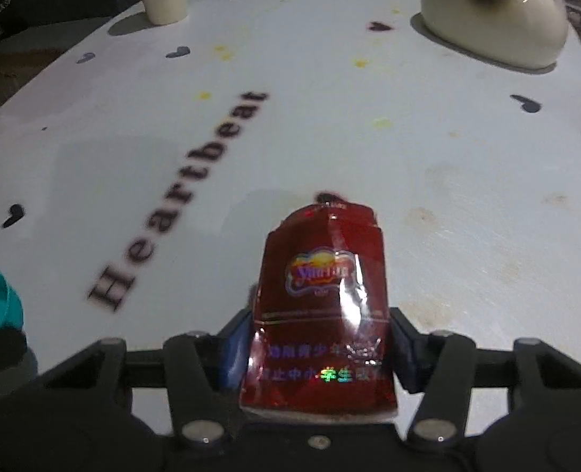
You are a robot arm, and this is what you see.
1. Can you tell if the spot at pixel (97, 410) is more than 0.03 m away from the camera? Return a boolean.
True
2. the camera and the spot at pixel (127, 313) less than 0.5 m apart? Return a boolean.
True
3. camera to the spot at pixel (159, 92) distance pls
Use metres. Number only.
0.353
